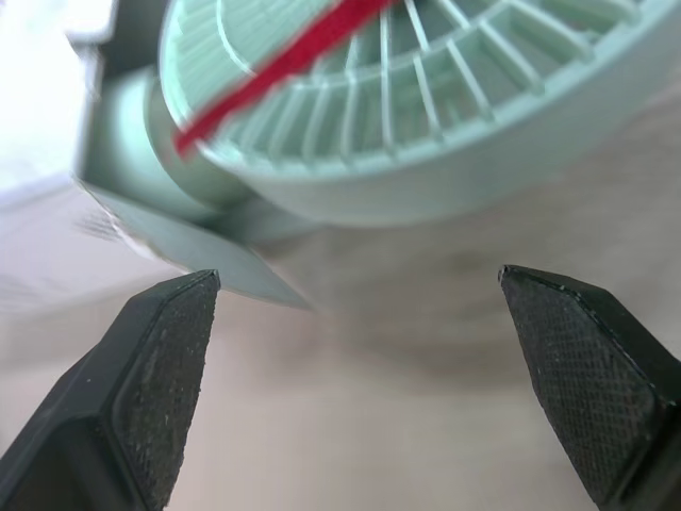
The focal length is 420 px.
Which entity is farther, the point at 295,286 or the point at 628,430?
the point at 295,286

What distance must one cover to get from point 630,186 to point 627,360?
0.075 metres

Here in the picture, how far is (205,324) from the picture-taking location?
9.1cm

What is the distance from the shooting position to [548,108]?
69 millimetres

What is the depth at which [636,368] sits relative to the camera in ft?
0.197

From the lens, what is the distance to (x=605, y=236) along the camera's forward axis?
116 millimetres

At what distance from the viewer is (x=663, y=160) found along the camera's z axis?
113 millimetres

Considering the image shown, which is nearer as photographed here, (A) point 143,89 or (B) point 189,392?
(B) point 189,392

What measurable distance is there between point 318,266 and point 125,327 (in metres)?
0.114

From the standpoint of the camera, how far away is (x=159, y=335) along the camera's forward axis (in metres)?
0.066

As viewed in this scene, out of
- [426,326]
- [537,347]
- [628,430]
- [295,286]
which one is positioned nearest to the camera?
[628,430]

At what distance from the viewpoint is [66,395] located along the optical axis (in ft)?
0.182

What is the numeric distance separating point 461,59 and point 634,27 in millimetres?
27

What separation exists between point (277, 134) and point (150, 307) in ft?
0.156

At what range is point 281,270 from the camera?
0.611 feet

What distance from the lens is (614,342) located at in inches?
2.51

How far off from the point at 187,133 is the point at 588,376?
10.2 cm

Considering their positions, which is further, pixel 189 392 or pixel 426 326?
pixel 426 326

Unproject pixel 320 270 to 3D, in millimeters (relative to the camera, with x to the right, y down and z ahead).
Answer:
(-9, 6, 176)

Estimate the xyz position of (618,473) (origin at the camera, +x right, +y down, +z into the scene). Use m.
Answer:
(0.043, 0.033, 0.064)

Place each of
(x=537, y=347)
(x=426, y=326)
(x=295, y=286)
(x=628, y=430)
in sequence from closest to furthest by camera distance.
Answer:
(x=628, y=430) < (x=537, y=347) < (x=426, y=326) < (x=295, y=286)

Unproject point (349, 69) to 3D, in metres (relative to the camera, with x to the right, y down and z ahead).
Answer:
(0.002, -0.040, 0.091)
